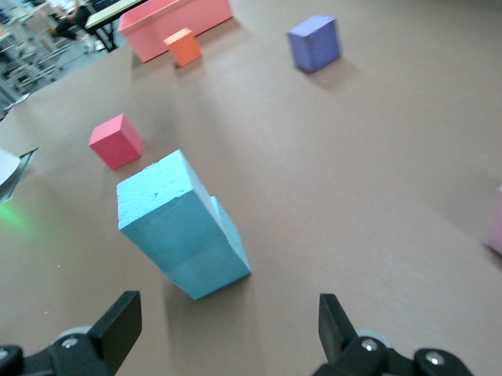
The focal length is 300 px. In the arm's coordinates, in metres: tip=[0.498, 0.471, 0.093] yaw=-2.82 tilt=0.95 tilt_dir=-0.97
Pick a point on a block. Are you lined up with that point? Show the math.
Block: at (169, 215)
Where the gripper would land if lowered vertically: (285, 353)
Error right in the picture ≈ -0.050 m
Error up in the picture ≈ 0.069 m
Picture right, in the arm's axes = (cos(yaw), sin(yaw)) = (cos(-2.82), sin(-2.82)) = (-0.949, -0.316)
Picture up, in the arm's axes = (-sin(yaw), cos(yaw)) = (0.316, -0.949)
Move = error right × picture right + error up × picture up = -0.050 × (-0.949, -0.316) + 0.069 × (0.316, -0.949) = (0.069, -0.050) m
New position = tip + move = (0.498, 0.471) + (0.069, -0.050) = (0.567, 0.421) m
Distance to move = √(0.069² + (-0.050)²) = 0.085 m
Lined up (within 0.02 m)? 0.085 ≥ 0.02, so no
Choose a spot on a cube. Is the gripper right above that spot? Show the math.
Cube: at (312, 38)
Where the gripper would land if lowered vertically: (285, 353)
Error right in the picture ≈ 0.098 m
Error up in the picture ≈ 0.416 m
Picture right, in the arm's axes = (cos(yaw), sin(yaw)) = (cos(-2.82), sin(-2.82)) = (-0.949, -0.316)
Picture up, in the arm's axes = (-sin(yaw), cos(yaw)) = (0.316, -0.949)
Move = error right × picture right + error up × picture up = 0.098 × (-0.949, -0.316) + 0.416 × (0.316, -0.949) = (0.038, -0.426) m
New position = tip + move = (0.498, 0.471) + (0.038, -0.426) = (0.536, 0.045) m
Distance to move = √(0.038² + (-0.426)²) = 0.428 m
Lined up (within 0.02 m)? 0.428 ≥ 0.02, so no
